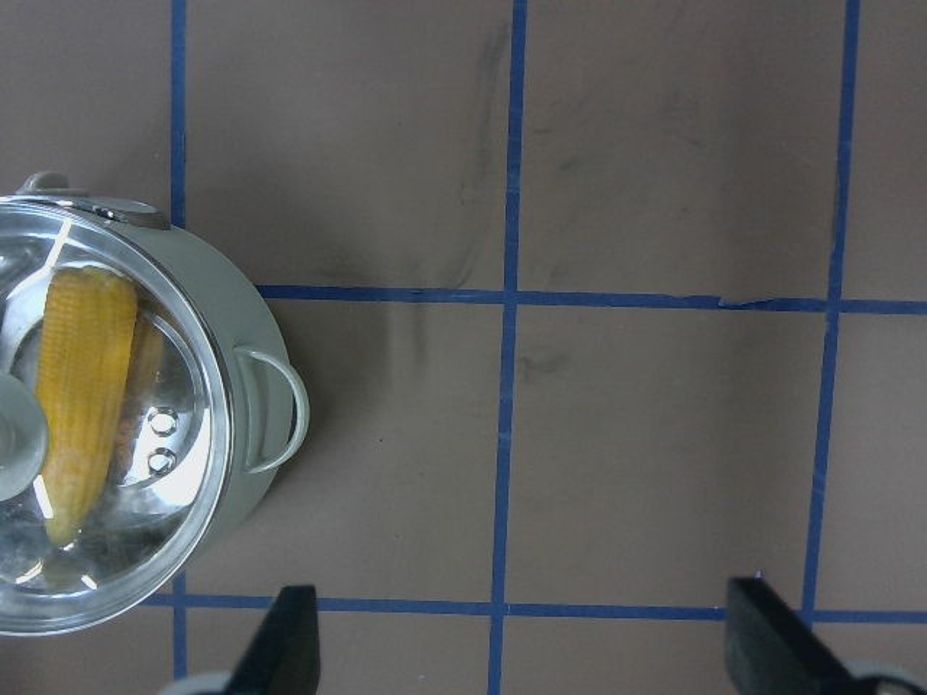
- Tell me whether the lid at x=118, y=427 is left or right of the end effector.
= left
- I'd like the distance from the camera to the lid at x=118, y=427. (in meters)
= 0.422
- What's the sideways correction so the jaws line up with the corn at x=84, y=351 (meters)? Count right as positive.
= -0.240
- Camera frame question: should the TCP go up or down to point at the corn at x=84, y=351?
= up
- how far till the fingertips are even with the corn at x=84, y=351
(in meters)
= 0.242
